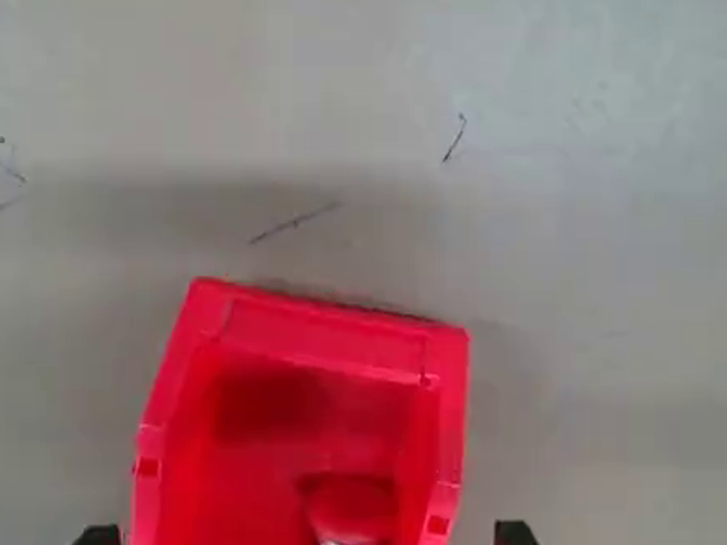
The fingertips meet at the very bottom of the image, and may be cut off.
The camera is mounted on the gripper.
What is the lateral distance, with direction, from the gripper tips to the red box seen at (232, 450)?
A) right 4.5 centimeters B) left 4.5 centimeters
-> B
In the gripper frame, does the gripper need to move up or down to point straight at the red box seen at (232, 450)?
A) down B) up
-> A
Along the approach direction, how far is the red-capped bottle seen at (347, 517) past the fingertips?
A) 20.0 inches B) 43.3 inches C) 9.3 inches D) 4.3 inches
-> D
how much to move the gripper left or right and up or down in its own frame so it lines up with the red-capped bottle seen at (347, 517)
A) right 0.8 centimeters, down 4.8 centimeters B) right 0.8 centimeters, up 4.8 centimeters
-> A
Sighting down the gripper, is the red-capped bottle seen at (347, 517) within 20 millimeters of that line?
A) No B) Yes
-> A
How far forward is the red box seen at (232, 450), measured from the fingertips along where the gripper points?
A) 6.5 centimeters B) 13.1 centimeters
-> B
